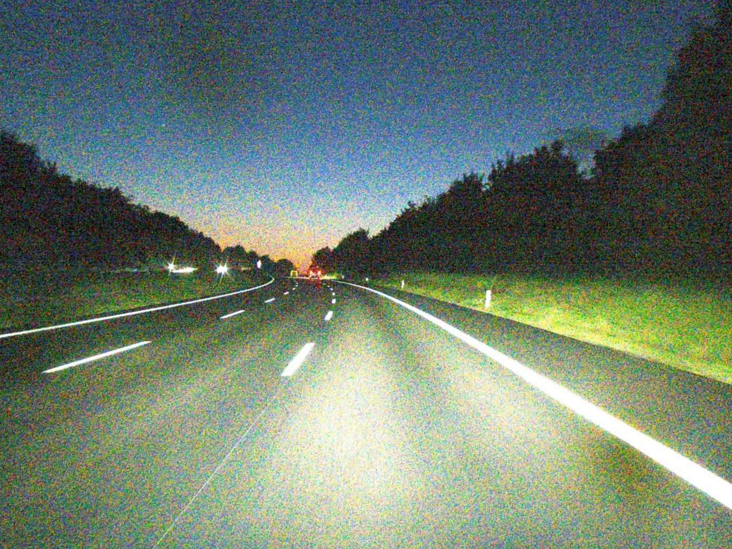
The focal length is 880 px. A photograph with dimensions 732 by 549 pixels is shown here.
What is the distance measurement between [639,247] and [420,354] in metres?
15.1

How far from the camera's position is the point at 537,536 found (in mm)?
5313

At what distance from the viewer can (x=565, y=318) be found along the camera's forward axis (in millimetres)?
28804

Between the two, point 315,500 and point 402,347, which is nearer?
point 315,500

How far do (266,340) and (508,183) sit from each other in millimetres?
49507

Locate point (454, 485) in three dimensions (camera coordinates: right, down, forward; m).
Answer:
(0.66, 1.50, 6.57)

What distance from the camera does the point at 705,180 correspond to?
2562cm

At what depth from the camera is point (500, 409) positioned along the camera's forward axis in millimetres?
10371

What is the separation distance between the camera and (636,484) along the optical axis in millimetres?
6621

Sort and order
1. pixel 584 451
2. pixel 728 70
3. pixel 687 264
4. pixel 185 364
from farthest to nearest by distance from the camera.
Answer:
pixel 728 70
pixel 687 264
pixel 185 364
pixel 584 451

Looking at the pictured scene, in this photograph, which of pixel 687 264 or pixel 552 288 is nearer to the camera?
pixel 687 264

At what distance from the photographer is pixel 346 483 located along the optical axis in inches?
262

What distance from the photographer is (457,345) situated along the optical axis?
66.2ft

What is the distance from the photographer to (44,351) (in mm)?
17809

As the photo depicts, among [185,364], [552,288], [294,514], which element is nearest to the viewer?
[294,514]

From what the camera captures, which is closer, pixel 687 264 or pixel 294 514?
pixel 294 514

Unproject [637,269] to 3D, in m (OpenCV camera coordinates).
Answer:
(9.12, -0.18, 29.40)

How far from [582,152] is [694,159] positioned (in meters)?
34.5

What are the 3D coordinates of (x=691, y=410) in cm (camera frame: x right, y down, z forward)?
(380, 152, 1019)

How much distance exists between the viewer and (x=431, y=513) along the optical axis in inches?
229

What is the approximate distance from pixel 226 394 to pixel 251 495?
5337 mm

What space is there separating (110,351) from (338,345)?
4.77 metres

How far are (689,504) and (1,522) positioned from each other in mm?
4535
